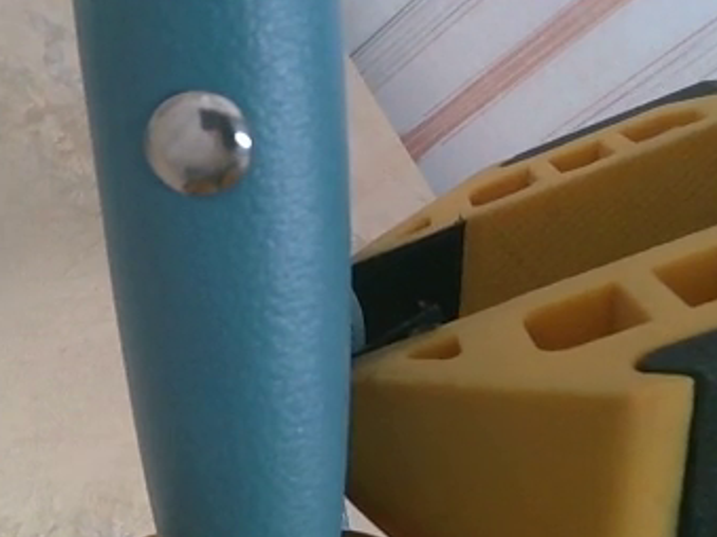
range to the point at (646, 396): 0.066 metres.
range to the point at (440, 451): 0.082 metres.
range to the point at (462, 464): 0.080 metres.
